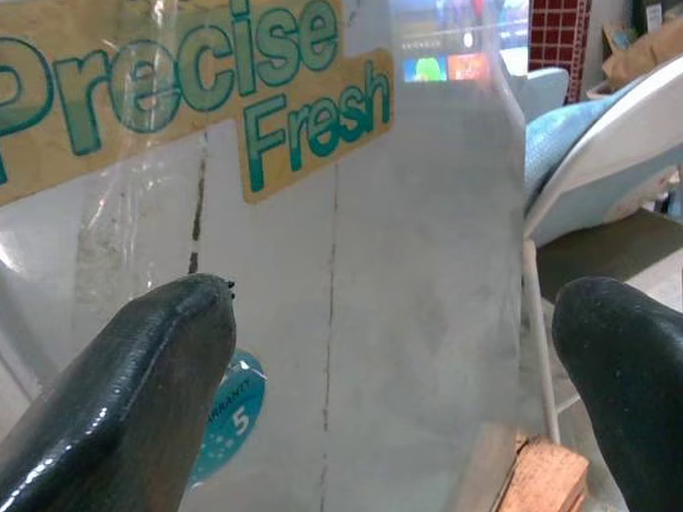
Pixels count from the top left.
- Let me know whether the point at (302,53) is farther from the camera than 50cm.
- no
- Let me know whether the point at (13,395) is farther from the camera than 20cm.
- no
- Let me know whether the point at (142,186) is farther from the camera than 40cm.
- no
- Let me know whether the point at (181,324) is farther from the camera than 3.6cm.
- yes
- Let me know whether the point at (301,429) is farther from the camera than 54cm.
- no
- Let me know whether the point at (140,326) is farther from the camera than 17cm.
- no
